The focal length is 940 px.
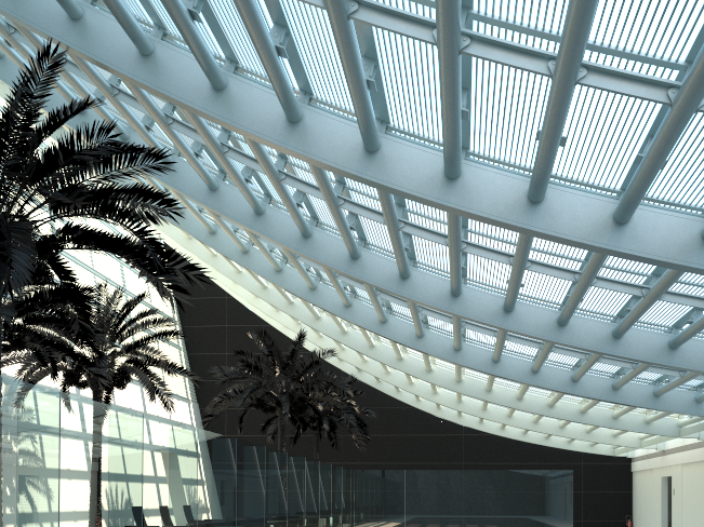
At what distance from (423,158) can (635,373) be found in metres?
10.2

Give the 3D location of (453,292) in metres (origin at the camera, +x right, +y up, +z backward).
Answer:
(1.75, -0.49, -16.49)

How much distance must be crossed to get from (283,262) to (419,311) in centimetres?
493

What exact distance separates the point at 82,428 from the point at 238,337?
1236 inches

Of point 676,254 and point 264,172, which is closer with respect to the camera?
point 676,254

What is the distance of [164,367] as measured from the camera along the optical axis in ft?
77.9

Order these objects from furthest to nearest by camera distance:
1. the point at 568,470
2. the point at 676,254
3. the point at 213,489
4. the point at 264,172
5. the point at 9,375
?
the point at 568,470, the point at 9,375, the point at 213,489, the point at 264,172, the point at 676,254

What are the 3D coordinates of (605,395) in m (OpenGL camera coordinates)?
(5.94, -3.04, -21.96)

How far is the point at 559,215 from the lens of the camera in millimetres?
10671

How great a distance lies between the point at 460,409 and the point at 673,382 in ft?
49.1

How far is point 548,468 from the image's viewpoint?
39720mm

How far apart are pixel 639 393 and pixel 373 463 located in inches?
804

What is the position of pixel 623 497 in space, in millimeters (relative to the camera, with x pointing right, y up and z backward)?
(11622, -9798, -39052)

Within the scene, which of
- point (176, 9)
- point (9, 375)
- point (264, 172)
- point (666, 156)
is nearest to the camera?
point (666, 156)

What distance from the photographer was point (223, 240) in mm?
23959

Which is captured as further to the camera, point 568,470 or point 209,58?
point 568,470

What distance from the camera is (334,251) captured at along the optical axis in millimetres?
17215

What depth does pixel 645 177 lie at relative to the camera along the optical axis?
9.16 metres

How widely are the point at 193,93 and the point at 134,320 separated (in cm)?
1267

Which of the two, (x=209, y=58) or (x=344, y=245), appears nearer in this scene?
(x=209, y=58)

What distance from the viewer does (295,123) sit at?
11.3 metres

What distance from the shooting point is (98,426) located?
39.1 ft

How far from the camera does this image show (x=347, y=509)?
36895 mm
